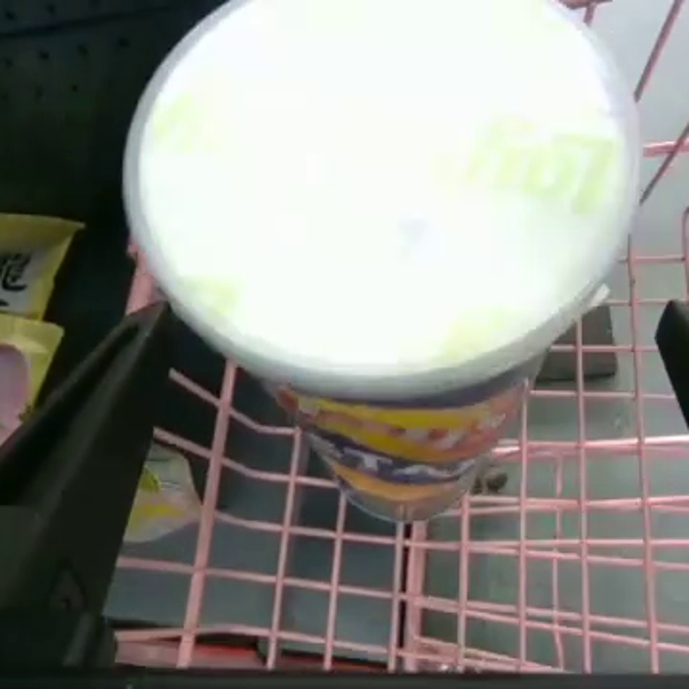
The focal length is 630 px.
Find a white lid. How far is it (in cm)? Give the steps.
Position in the image: (381, 155)
Endpoints: (127, 199), (634, 199)
Size in the image = 634 − 127 = 507 px
Physical size ≈ 7.2 cm
Distance = focal length × physical size ÷ size in the image = 630 × 7.2 ÷ 507 = 8.9 cm
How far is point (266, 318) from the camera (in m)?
0.082
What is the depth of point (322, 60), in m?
0.095
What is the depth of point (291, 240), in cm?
8.6
